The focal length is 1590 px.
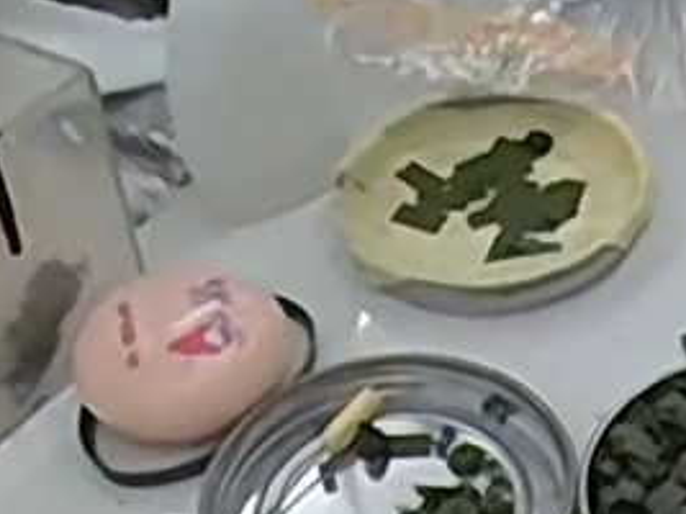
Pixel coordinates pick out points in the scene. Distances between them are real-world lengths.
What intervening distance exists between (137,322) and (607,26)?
16.9cm

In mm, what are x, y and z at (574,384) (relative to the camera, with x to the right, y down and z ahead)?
(54, 30, 371)

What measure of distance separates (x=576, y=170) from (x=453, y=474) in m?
0.112

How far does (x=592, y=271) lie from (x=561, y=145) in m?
0.055

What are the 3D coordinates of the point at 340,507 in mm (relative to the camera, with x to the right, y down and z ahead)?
(-1, 55, 350)

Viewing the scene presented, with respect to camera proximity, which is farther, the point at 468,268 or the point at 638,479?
the point at 468,268

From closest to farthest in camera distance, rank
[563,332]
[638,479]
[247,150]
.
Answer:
[638,479], [563,332], [247,150]

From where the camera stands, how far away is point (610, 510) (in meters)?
0.327

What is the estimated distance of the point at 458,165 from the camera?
0.436m

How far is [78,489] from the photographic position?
0.365 m

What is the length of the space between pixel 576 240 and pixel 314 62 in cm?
8.1

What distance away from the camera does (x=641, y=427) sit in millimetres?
338

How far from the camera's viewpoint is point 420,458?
14.08 inches

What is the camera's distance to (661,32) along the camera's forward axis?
0.447 metres

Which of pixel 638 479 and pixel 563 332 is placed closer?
pixel 638 479

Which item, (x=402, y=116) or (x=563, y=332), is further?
(x=402, y=116)

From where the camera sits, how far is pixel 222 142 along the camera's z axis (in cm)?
42.5

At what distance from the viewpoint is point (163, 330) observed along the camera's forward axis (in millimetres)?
366

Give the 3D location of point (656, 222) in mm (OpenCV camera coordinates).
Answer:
(79, -9, 399)

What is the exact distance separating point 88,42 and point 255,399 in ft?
0.579

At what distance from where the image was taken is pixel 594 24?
1.501ft

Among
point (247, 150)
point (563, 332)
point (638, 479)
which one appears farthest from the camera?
point (247, 150)

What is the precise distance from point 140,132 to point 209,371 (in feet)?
0.386
